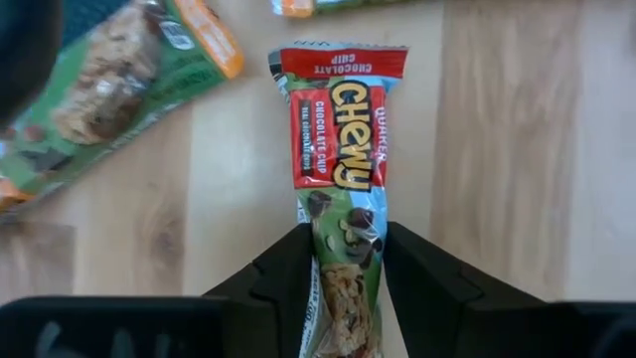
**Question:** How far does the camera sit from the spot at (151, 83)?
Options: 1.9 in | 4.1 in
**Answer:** 4.1 in

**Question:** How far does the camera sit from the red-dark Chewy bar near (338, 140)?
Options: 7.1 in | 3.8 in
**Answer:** 3.8 in

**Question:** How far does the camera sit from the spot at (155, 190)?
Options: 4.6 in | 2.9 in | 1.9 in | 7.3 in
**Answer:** 4.6 in

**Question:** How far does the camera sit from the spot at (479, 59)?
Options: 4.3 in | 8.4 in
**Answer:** 4.3 in

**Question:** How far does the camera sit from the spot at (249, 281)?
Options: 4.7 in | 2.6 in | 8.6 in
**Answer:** 2.6 in

